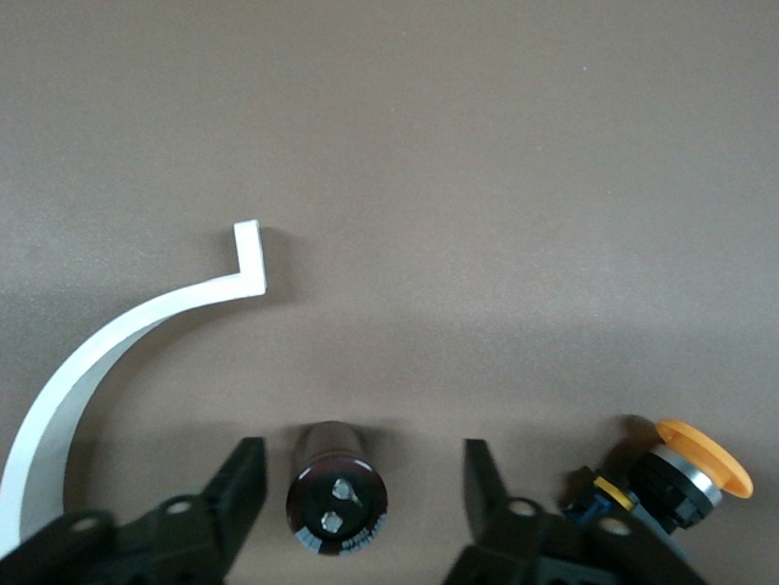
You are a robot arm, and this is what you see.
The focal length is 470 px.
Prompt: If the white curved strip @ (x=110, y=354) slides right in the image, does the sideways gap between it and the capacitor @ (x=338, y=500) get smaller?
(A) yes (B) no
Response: (A) yes

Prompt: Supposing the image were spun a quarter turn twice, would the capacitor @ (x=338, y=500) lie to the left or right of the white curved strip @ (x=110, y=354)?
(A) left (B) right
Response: (A) left

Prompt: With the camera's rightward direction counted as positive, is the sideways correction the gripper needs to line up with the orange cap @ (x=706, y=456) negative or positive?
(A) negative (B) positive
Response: (B) positive

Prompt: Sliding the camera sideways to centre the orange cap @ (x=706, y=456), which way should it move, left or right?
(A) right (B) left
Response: (A) right

